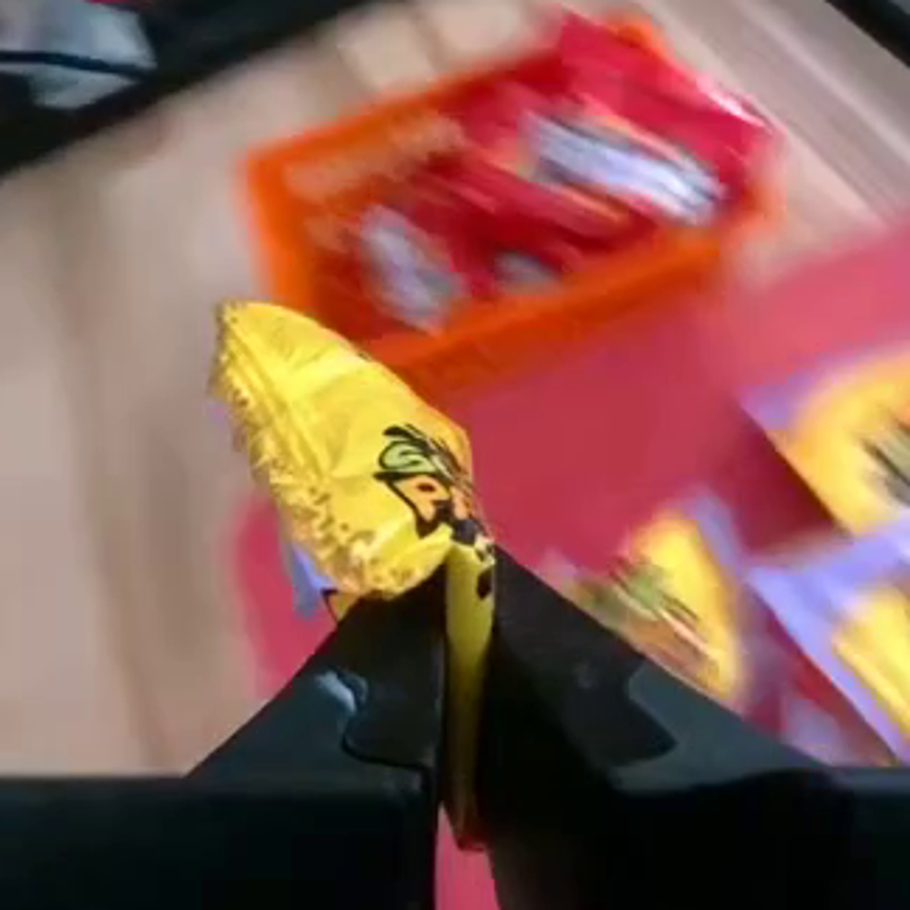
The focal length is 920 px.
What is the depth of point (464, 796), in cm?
9.0
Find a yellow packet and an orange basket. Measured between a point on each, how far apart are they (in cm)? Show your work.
Yellow packet: pixel (355, 450), depth ≈ 9.9 cm
Orange basket: pixel (321, 172), depth ≈ 33.4 cm
Difference in the image plane ≈ 9.9 cm
Depth difference = 33.4 − 9.9 = 23.5 cm
Total distance = √(difference in the image plane² + depth difference²) = √(9.9² + 23.5²) = 25.5 cm
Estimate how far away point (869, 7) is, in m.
0.359
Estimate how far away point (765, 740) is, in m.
0.064
